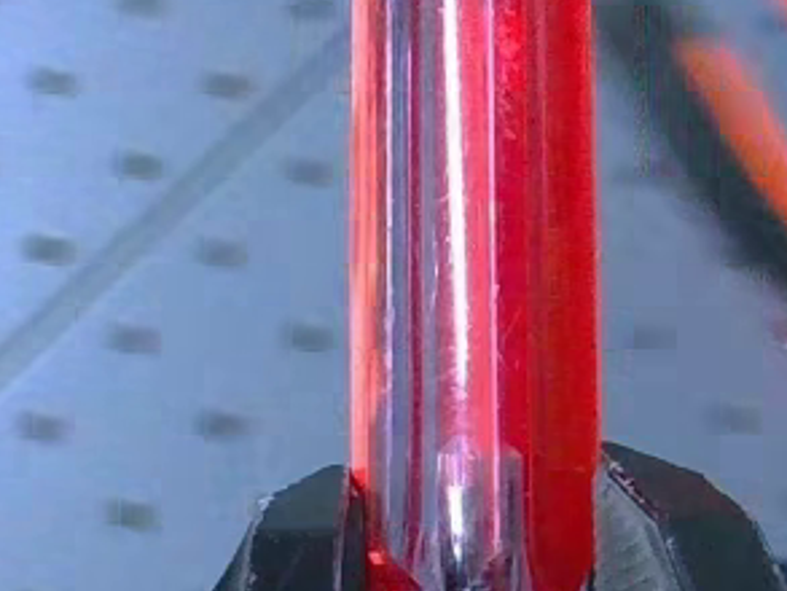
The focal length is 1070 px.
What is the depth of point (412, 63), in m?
0.099
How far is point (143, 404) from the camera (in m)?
0.228
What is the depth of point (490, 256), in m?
0.095
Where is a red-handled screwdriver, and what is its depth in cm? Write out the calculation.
Pixel: (474, 71)
Edge pixels: (353, 459), (597, 455)
Size in pixels = sqrt((597 - 353)**2 + (459 - 455)**2) = 244 px
Real size ~ 2.2 cm
Depth = focal length * real size / size in pixels = 1070 * 2.2 / 244 = 9.6 cm
